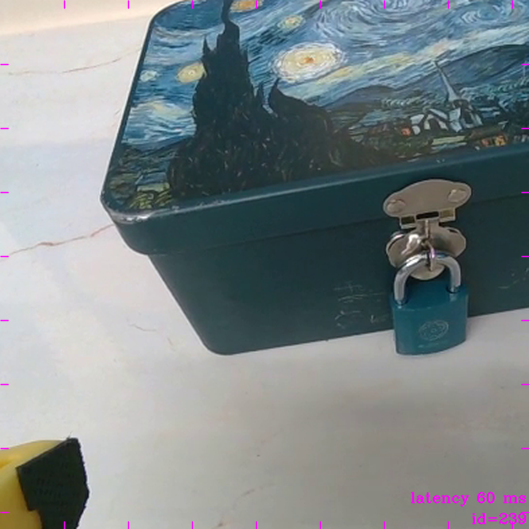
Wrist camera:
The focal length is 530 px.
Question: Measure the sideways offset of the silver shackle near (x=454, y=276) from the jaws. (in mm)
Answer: 33 millimetres right

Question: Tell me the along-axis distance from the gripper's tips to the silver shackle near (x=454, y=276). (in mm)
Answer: 70 millimetres

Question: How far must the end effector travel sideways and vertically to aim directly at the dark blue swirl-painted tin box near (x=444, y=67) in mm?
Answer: 30 millimetres right, then 60 millimetres up

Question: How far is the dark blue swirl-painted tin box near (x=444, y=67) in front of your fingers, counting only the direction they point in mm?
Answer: 95 millimetres

